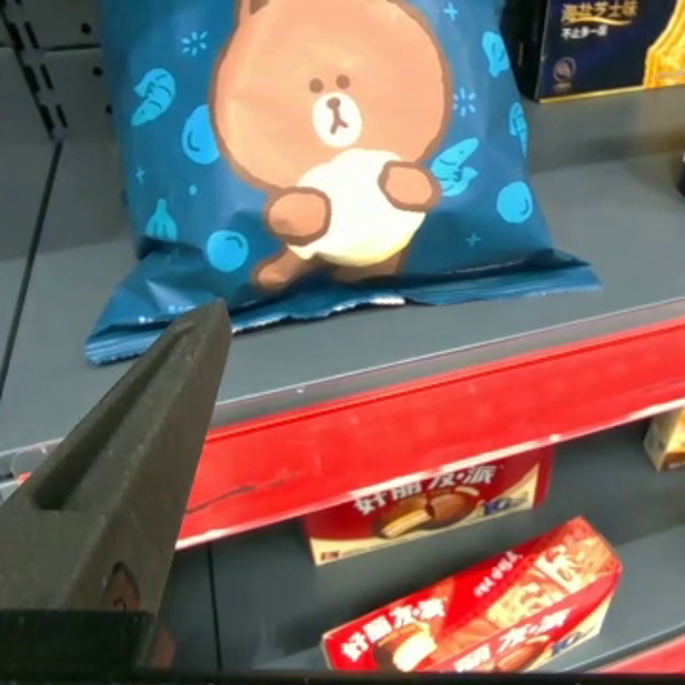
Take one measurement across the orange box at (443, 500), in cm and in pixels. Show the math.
Physical span: about 25.6 cm
Edge pixels: (309, 537), (548, 473)
Span in the image = sqrt((548 - 309)^2 + (537 - 473)^2) = 247 px
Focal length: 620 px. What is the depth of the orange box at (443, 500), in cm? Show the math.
Distance = focal length * physical span / span in the image = 620 * 25.6 / 247 = 64.3 cm
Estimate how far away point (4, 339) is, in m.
0.254
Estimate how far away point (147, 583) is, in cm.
8.5
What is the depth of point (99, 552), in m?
0.072
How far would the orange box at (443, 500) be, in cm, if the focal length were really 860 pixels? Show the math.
Distance = focal length * physical span / span in the image = 860 * 25.6 / 247 = 89.1 cm
